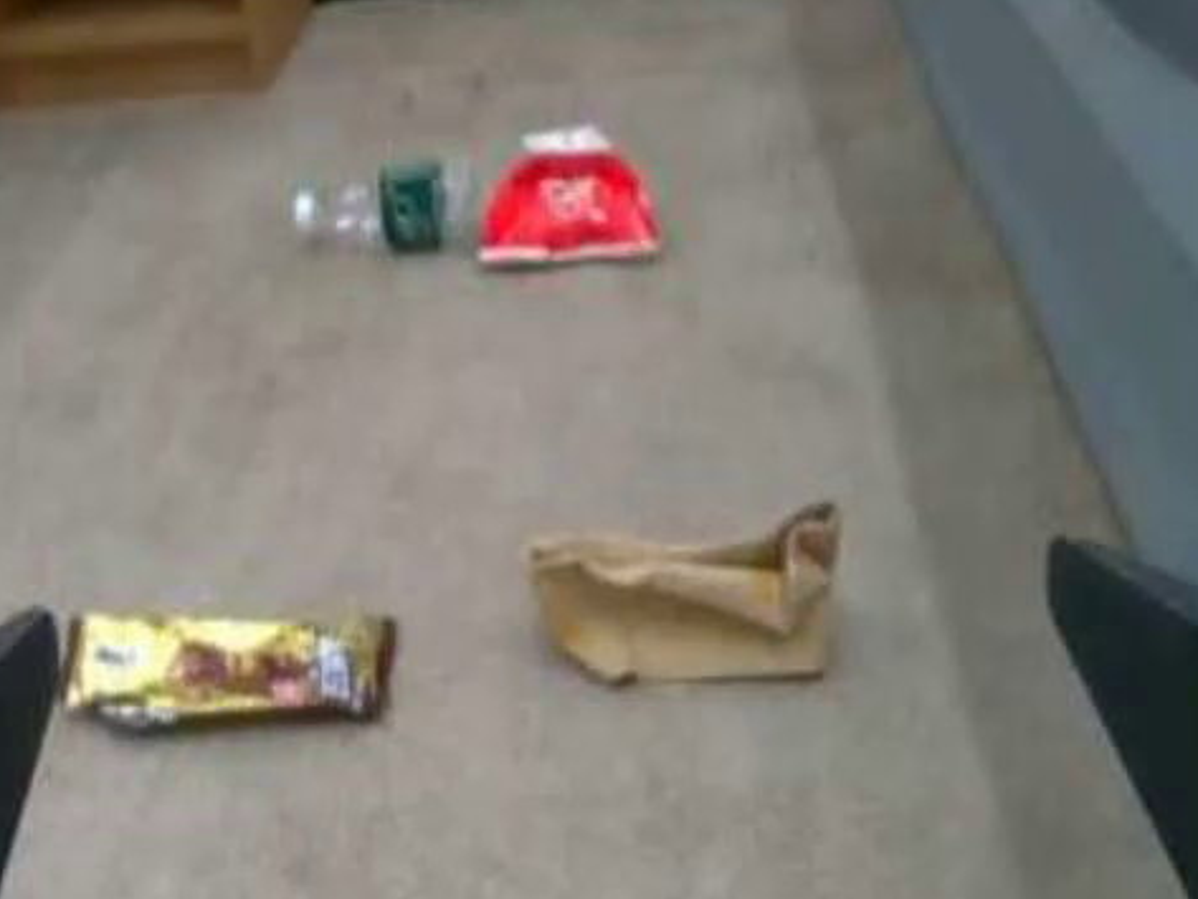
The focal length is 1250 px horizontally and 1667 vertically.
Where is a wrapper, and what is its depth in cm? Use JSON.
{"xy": [231, 664], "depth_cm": 76.8}
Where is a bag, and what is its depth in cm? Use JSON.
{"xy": [690, 601], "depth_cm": 73.2}
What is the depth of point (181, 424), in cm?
102.3
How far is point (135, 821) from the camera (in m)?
0.703
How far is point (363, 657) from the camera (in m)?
0.767
